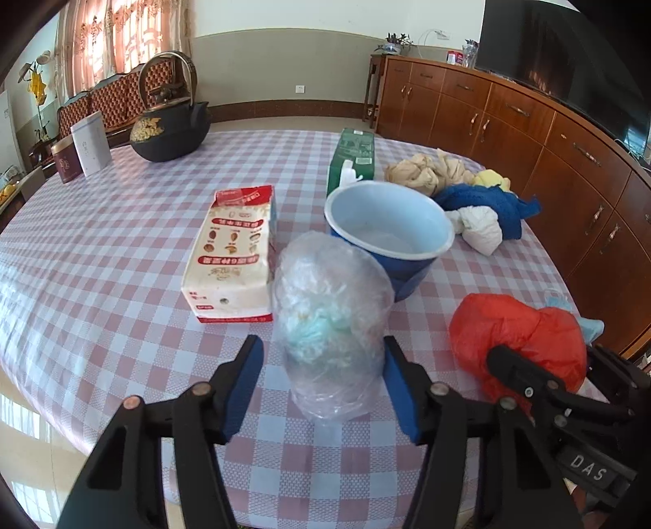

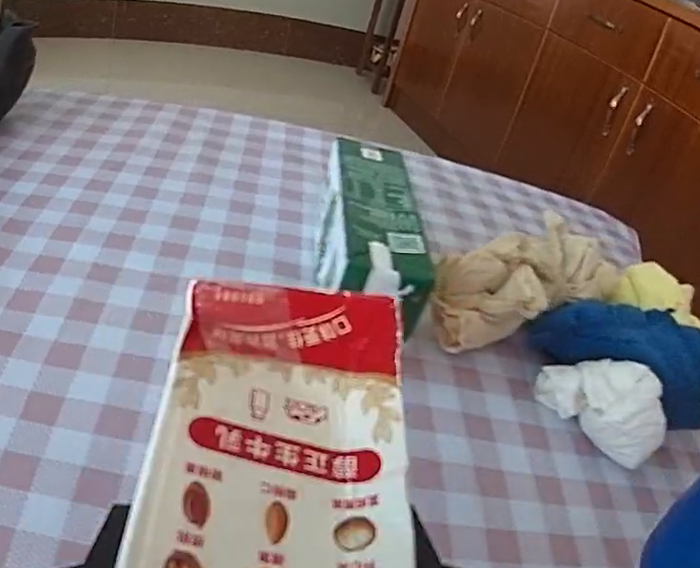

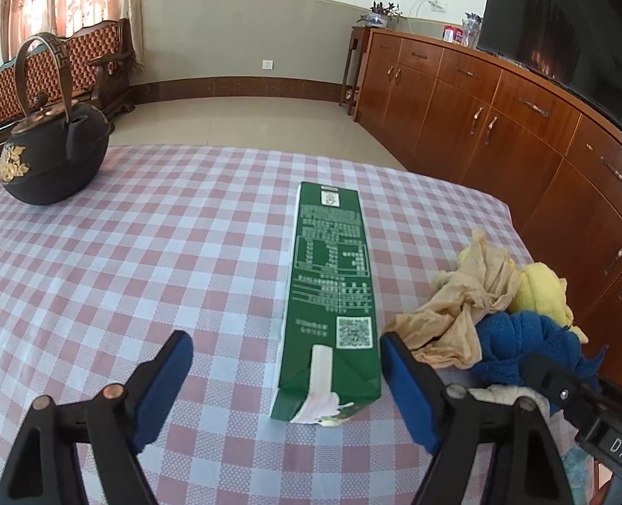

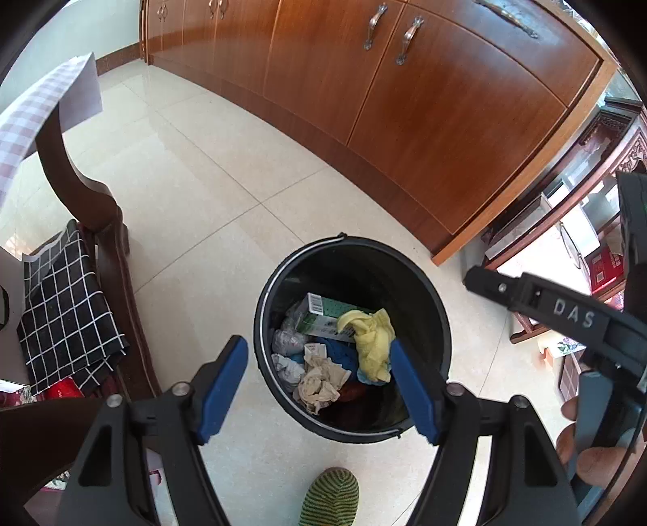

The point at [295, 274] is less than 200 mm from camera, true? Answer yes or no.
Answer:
no
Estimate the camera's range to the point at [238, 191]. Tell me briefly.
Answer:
That's 614 mm.
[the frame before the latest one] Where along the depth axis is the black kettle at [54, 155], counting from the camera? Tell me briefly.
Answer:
Its depth is about 162 mm.
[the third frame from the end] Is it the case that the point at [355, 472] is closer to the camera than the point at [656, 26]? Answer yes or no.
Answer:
yes
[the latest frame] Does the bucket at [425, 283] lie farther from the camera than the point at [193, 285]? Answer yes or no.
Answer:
no
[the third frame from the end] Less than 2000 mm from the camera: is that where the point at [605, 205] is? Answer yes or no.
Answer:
yes
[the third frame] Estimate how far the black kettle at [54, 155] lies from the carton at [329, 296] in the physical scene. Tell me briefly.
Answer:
Looks like 271 mm.
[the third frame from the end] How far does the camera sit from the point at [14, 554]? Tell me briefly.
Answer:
Somewhere near 138 mm.
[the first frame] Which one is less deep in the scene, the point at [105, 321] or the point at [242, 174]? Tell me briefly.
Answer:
Should be the point at [105, 321].
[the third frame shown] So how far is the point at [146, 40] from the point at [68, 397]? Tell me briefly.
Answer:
Just about 2559 mm.
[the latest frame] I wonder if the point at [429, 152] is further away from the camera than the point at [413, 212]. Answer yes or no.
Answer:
no
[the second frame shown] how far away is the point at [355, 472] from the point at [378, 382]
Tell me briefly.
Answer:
It's about 23 mm.
